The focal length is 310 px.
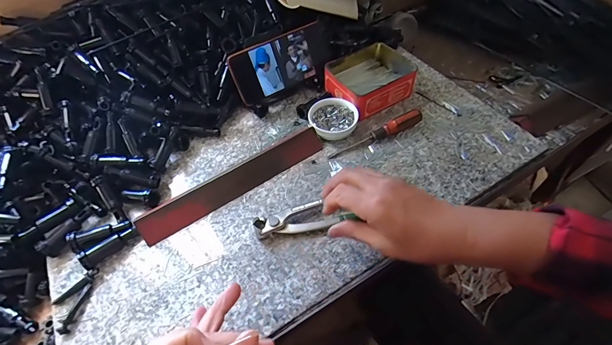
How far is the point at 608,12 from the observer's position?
1.747 feet

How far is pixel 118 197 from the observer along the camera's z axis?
40.4cm

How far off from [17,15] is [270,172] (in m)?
0.504

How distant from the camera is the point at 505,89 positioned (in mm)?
566

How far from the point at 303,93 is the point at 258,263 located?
1.003ft

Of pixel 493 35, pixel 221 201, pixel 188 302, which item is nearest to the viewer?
pixel 188 302

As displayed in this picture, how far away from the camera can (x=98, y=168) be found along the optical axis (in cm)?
41.7

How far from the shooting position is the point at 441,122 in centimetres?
48.5

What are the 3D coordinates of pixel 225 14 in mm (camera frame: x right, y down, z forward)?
(-136, -265, 526)

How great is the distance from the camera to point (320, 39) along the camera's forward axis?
1.710 ft

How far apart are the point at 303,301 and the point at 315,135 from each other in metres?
0.230

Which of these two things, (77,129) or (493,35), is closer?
(77,129)

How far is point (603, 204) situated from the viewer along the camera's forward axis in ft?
4.286

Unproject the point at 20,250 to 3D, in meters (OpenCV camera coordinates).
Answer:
(-0.336, 0.092, 0.367)

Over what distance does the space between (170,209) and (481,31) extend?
2.072 ft

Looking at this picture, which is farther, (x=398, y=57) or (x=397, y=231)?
(x=398, y=57)

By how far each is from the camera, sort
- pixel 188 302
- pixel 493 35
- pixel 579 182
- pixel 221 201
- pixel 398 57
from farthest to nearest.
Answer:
pixel 579 182 → pixel 493 35 → pixel 398 57 → pixel 221 201 → pixel 188 302

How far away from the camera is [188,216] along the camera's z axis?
0.396 metres

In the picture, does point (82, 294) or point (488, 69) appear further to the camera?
point (488, 69)

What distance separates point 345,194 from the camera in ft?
0.961

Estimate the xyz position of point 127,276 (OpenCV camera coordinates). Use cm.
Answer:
(-20.6, 12.0, 36.0)

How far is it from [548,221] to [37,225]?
55.1 cm

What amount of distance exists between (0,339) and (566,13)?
95.8cm
